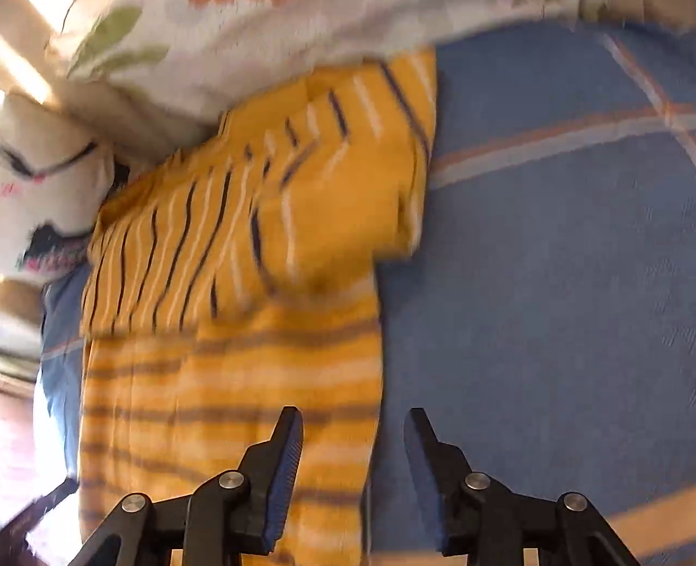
Euclidean the point at 464,233–the point at 127,392 (centimeters) = 28.1
less depth (the point at 346,370 vs the point at 407,95) = point at 346,370
depth of the point at 464,233 (centimeters) = 14.6
line length the point at 346,370 to the point at 447,425 (centimeters) = 5.0
the point at 127,392/the point at 482,304 farther from lens = point at 127,392
